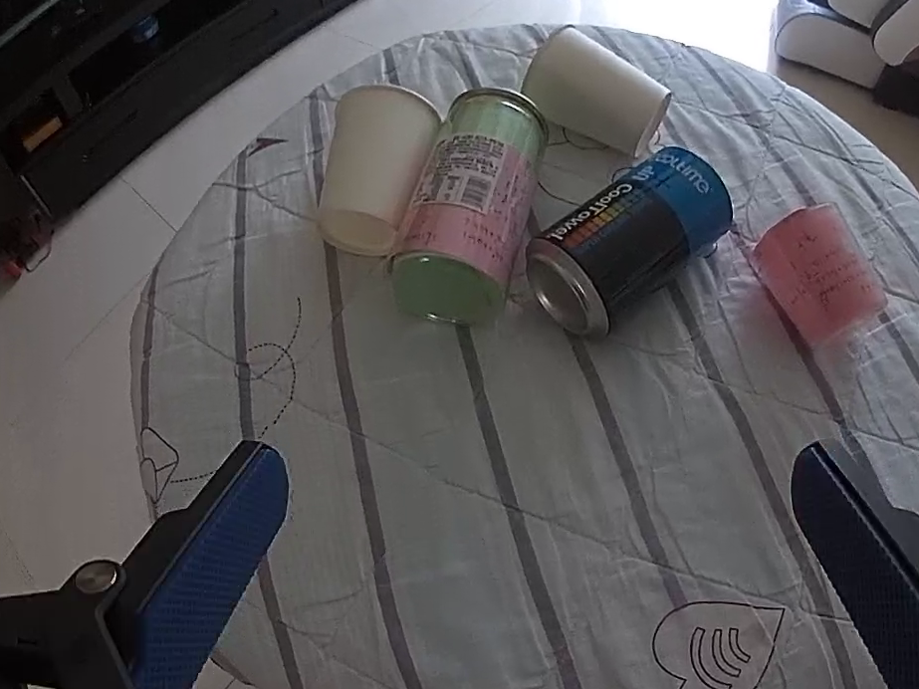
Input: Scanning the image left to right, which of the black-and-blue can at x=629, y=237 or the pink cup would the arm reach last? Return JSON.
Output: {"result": "the pink cup"}
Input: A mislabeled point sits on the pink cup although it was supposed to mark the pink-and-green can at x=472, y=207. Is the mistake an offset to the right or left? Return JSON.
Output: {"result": "right"}
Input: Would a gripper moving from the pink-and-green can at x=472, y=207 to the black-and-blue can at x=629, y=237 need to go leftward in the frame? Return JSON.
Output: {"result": "no"}
